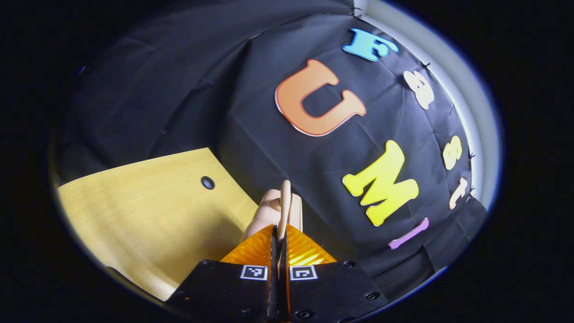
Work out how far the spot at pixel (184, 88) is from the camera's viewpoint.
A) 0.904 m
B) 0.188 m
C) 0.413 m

C

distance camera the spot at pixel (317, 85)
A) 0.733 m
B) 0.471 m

B

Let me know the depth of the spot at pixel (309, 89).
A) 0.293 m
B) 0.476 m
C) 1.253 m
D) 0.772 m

B

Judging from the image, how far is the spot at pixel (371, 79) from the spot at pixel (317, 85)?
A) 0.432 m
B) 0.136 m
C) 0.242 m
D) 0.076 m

C

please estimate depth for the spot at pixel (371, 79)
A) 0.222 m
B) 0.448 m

B

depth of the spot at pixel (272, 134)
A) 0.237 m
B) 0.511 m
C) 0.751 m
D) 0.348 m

B

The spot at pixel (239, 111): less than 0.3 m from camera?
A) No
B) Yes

A

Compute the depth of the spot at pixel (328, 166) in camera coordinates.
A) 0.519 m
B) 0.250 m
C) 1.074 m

A

